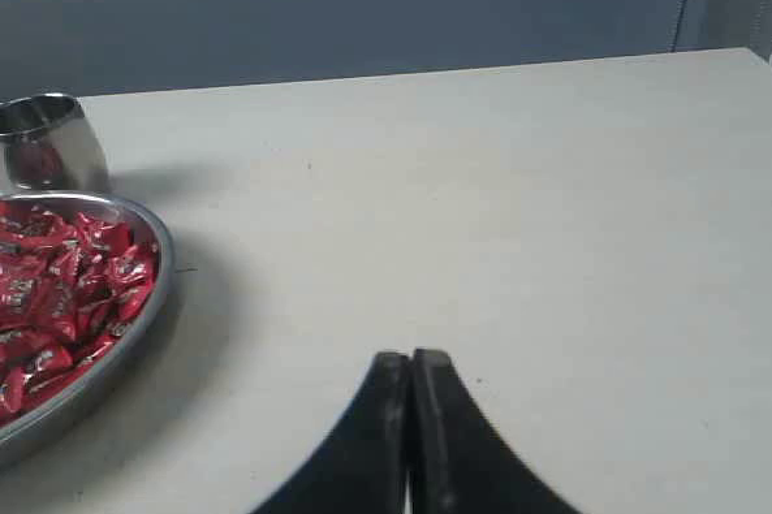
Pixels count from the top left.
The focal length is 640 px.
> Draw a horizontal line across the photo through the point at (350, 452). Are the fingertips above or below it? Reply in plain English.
The fingertips appear above the point at (350, 452) in the photo.
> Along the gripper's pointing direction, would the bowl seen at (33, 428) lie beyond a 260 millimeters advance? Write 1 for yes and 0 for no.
0
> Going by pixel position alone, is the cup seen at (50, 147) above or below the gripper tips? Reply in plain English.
In the image, the cup seen at (50, 147) is above the gripper tips.
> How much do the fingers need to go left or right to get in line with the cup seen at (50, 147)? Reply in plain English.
Estimate: 246 millimeters to the left.
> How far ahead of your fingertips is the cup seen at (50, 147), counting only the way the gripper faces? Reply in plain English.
Approx. 336 millimeters.
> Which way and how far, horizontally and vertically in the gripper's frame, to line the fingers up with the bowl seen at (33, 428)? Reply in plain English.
It's 168 millimeters to the left and 115 millimeters down in the gripper's frame.
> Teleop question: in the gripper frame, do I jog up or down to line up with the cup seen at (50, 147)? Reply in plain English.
For pointing at the cup seen at (50, 147), the required vertical shift in the gripper frame is down.
